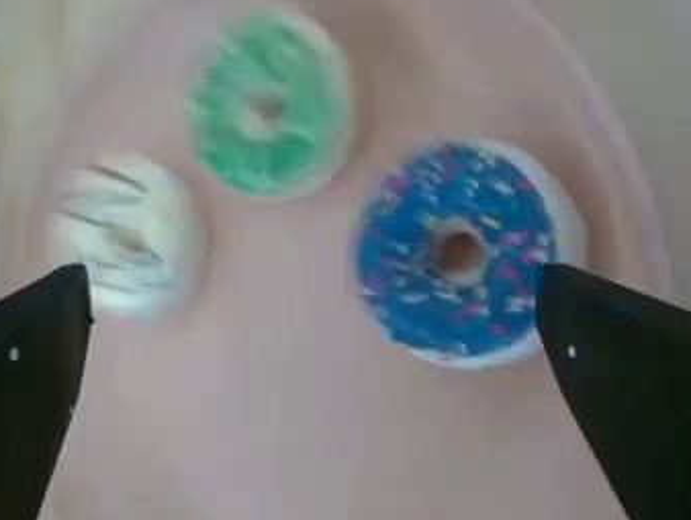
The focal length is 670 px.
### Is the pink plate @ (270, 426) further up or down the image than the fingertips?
Down.

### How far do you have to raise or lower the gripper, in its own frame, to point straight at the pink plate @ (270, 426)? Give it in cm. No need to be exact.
Down by 7 centimeters.

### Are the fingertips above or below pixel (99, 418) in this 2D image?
Above.

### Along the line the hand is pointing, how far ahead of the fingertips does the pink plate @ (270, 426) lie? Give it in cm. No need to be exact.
5 centimeters.

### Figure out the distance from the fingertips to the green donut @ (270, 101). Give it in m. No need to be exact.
0.08 meters.

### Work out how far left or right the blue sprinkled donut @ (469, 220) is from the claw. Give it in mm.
Right by 36 millimeters.

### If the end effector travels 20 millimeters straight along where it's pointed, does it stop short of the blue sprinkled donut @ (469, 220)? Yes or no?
Yes.

